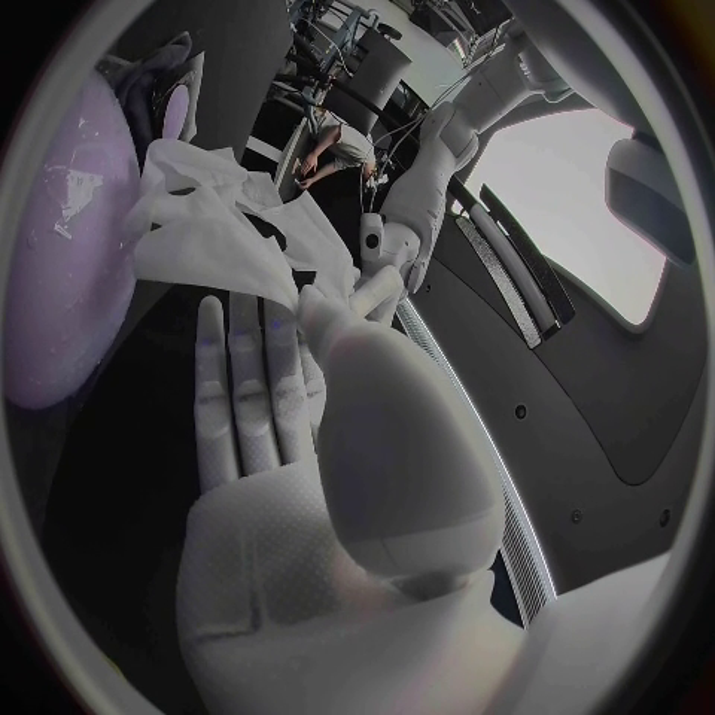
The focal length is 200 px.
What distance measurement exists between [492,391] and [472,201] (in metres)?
1.207

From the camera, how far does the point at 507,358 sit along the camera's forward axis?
3.952ft

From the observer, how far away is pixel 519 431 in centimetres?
104.1

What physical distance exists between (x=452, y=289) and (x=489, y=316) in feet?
1.553

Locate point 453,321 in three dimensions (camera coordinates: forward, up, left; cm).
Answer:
(169.4, 26.3, -93.3)

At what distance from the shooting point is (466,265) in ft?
5.324

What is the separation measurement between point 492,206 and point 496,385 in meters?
1.188

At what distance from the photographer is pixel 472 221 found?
48.1cm

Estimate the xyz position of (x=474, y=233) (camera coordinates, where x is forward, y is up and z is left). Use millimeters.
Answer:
(477, 287, -355)

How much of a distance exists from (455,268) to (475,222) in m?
1.472

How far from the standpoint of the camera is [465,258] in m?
1.643

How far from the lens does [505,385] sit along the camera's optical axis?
3.891ft

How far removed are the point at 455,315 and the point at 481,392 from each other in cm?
63.1

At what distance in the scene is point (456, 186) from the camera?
492mm

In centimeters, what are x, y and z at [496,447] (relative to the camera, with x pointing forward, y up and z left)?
(115.7, -52.0, -103.4)

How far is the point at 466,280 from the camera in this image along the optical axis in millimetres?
1609

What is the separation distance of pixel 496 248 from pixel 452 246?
5.453 feet

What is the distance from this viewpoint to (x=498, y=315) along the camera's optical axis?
1.309 meters
